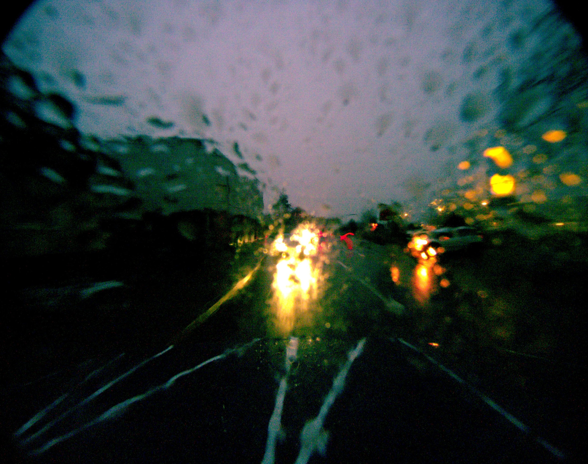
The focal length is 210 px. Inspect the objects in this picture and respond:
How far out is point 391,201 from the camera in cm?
3702

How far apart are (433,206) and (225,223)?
74.9 ft

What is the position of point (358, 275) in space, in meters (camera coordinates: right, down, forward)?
(2.42, 1.58, 7.93)

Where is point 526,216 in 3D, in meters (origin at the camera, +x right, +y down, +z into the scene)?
(46.31, -3.52, 41.36)

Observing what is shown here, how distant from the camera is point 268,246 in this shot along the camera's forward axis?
70.2 ft

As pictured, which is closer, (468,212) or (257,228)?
(468,212)

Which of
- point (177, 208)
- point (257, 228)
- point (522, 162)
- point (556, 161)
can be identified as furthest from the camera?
point (257, 228)

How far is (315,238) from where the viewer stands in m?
32.4

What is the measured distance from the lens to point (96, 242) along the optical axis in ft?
26.3

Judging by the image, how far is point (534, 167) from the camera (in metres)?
5.65

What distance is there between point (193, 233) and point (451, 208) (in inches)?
1008

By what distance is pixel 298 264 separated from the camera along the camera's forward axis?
13317 mm

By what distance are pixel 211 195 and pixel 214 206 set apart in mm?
1013

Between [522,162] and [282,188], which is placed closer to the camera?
[522,162]

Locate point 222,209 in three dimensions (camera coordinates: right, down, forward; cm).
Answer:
(-690, -232, 1973)

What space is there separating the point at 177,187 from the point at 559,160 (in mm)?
19704

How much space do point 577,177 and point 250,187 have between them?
28182 millimetres

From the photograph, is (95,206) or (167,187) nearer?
(95,206)

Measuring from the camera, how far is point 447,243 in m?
12.0

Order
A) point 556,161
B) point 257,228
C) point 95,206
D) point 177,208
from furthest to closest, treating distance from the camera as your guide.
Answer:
point 257,228 > point 177,208 > point 95,206 > point 556,161

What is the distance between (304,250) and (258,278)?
670cm

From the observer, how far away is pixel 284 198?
2422 inches

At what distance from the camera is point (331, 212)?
6029 centimetres
